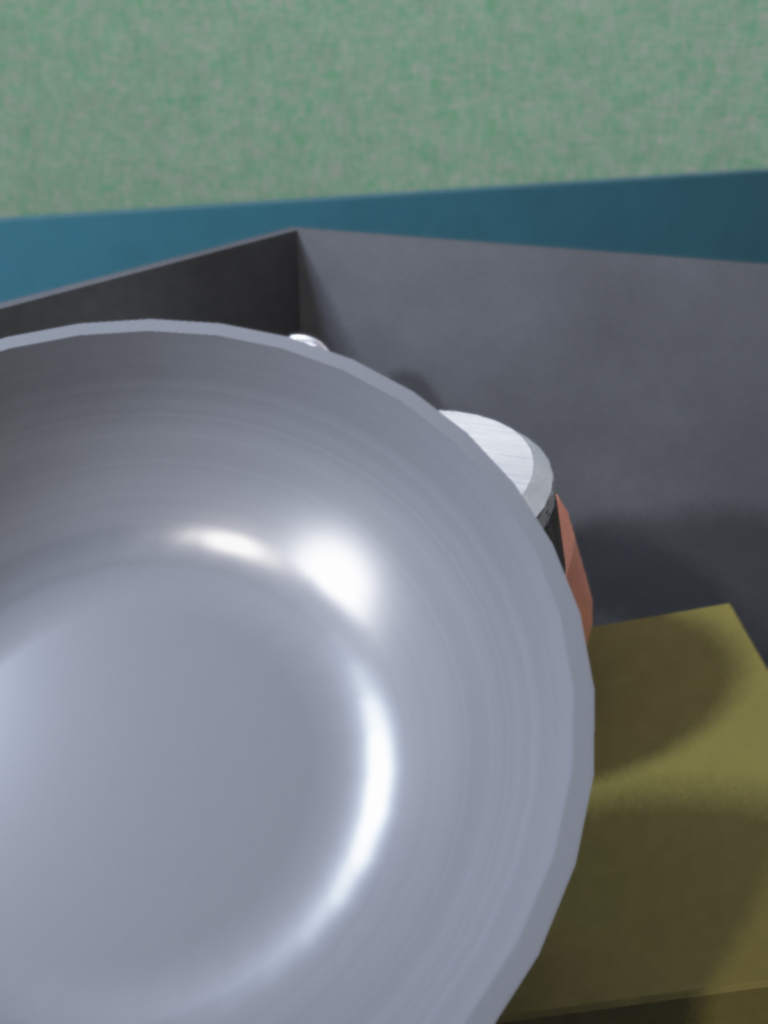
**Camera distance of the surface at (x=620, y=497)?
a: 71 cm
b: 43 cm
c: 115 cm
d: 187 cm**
b

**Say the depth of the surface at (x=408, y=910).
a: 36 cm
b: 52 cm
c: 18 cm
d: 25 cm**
c

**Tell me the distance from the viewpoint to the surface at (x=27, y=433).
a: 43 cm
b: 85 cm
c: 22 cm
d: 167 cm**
c

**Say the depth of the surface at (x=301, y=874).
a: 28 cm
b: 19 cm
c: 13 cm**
b

